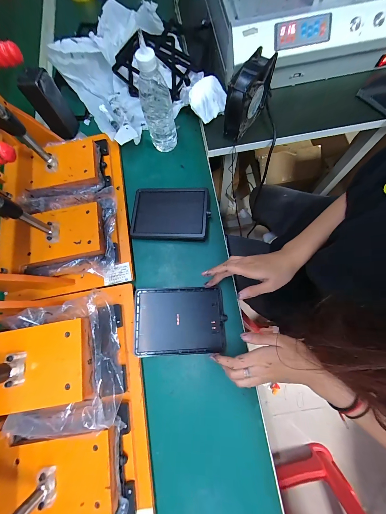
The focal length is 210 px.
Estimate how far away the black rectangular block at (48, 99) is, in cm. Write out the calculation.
Endpoints: (25, 70), (76, 136)
Real size: about 19.3 cm
Apparent size = sqrt((76 - 25)^2 + (136 - 70)^2) = 83 px
Distance = focal length * real size / apparent size = 210 * 19.3 / 83 = 48.8 cm
